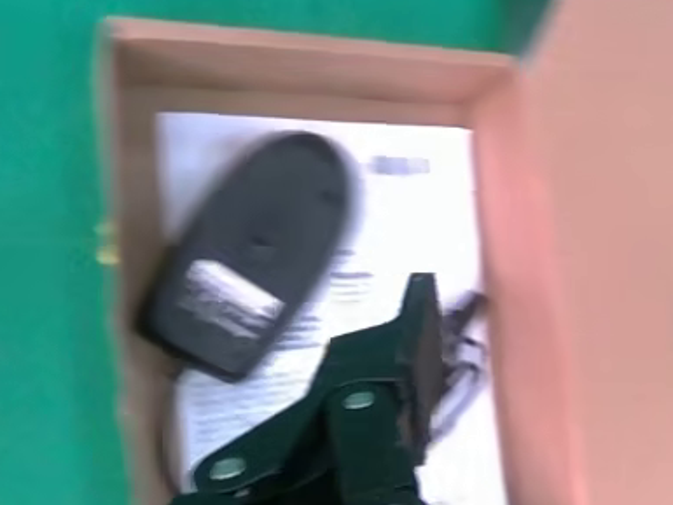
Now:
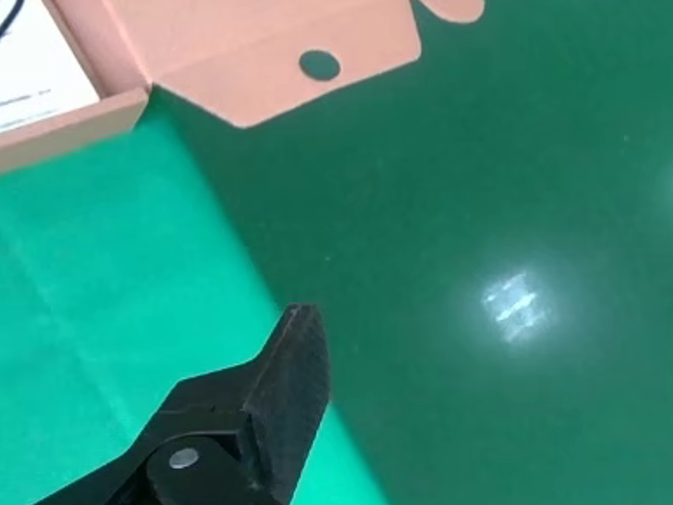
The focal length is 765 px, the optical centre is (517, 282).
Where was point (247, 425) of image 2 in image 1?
on the gripper
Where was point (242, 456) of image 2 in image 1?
on the gripper
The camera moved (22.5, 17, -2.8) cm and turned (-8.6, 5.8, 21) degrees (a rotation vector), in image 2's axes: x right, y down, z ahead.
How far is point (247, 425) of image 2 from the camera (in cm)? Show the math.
Match in image 1: it moves with the camera, so can't triangulate
Depth ≈ 10.8 cm
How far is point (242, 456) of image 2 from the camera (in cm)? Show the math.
Match in image 1: it moves with the camera, so can't triangulate
Depth ≈ 10.6 cm
